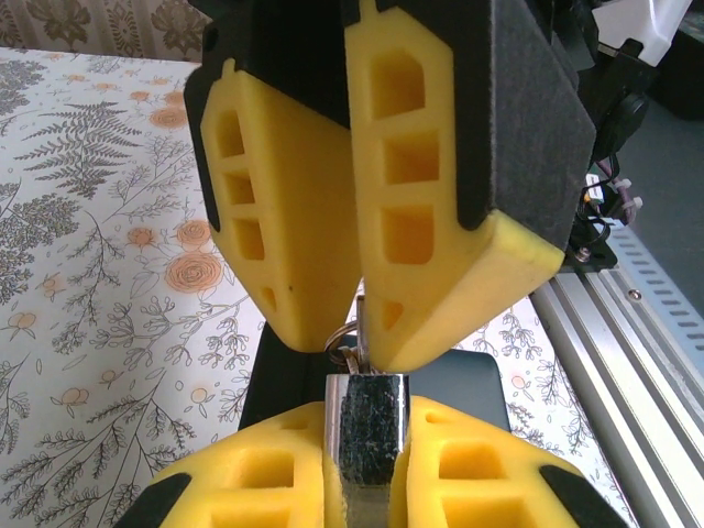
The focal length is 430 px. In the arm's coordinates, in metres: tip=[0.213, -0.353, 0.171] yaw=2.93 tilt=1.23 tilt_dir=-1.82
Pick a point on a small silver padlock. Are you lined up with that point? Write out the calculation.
Small silver padlock: pixel (372, 463)
Where the gripper would land if lowered vertically: (363, 421)
Error right in the image ~ -0.001 m
Error up in the image ~ -0.016 m
Image right, in the arm's axes = (cos(yaw), sin(yaw)) = (cos(2.93), sin(2.93)) = (-0.978, 0.210)
Image up, in the arm's axes = (-sin(yaw), cos(yaw)) = (-0.210, -0.978)
Move = error right * image right + error up * image up = -0.001 * (-0.978, 0.210) + (-0.016) * (-0.210, -0.978) = (0.004, 0.015) m
New position = tip + move = (0.213, -0.353) + (0.004, 0.015) = (0.217, -0.338) m
Length of the move = sqrt(0.004**2 + 0.015**2) = 0.016 m
Lined up (within 0.02 m)? 0.016 < 0.02, so yes
